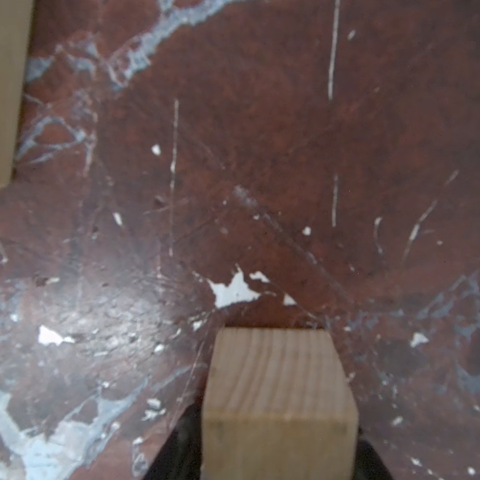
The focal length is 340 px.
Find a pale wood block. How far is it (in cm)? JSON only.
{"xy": [280, 416], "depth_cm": 6.4}
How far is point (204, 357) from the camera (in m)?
0.093
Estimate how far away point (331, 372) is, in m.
0.075
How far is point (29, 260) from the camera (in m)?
0.086
